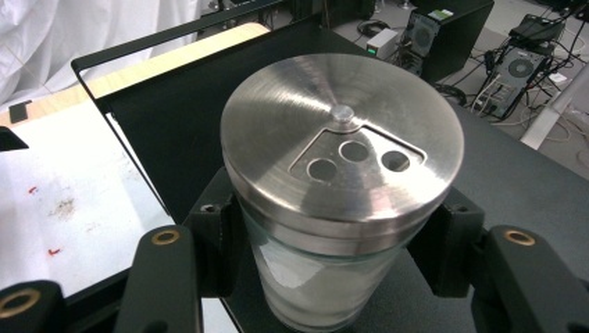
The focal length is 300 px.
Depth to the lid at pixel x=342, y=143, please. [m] Depth: 0.048 meters.
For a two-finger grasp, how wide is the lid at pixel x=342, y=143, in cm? The lid at pixel x=342, y=143: about 3.7 centimeters.
